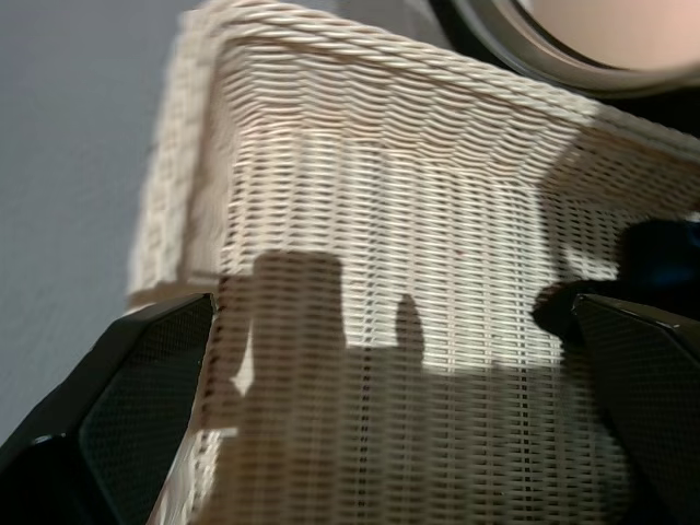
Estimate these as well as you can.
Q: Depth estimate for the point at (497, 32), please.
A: 29.0 cm.
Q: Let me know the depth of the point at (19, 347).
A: 50.6 cm.
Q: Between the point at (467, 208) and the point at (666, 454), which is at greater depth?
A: The point at (467, 208).
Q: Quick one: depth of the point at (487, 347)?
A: 25.4 cm.
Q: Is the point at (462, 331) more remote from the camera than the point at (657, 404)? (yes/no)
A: Yes.
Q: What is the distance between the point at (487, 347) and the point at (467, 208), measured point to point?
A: 8.5 cm.
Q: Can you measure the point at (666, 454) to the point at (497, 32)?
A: 29.0 cm.
